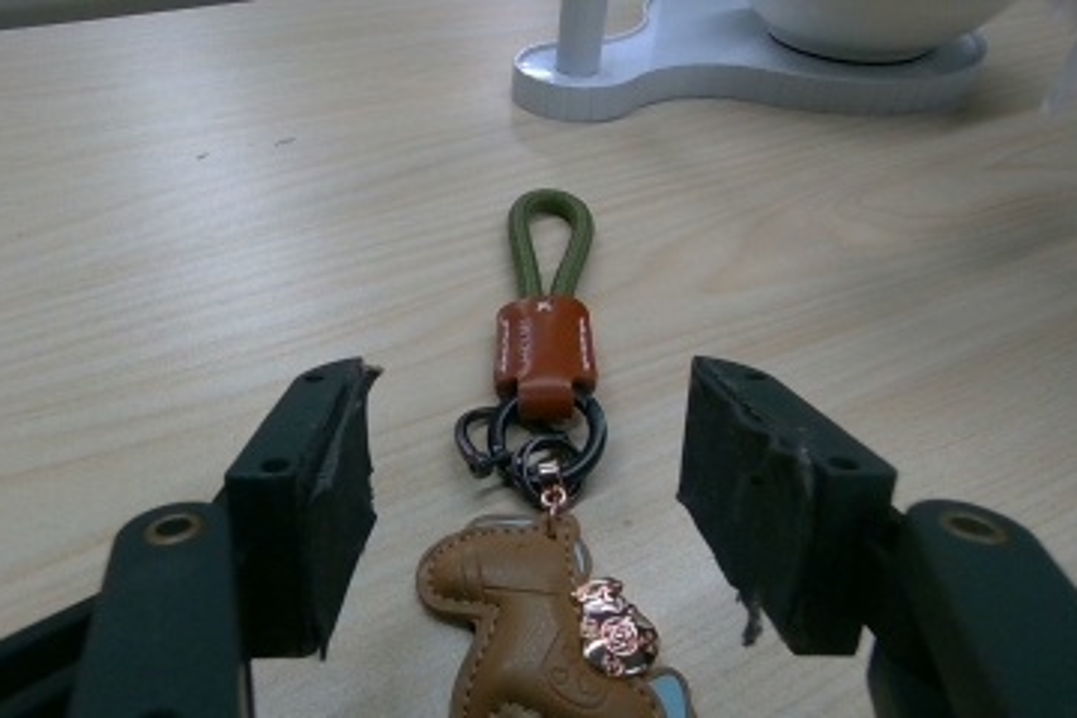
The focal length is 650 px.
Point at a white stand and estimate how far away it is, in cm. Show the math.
Pixel: (701, 52)
Edges: (516, 61), (979, 61)
Apparent span = 979 − 516 = 463 px
True span ≈ 22.3 cm
Depth = focal length × true span ÷ apparent span = 650 × 22.3 ÷ 463 = 31.3 cm
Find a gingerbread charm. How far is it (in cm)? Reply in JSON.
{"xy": [560, 653], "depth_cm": 11.5}
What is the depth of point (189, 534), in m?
0.065
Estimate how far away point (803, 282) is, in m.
0.207
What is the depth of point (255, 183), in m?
0.242
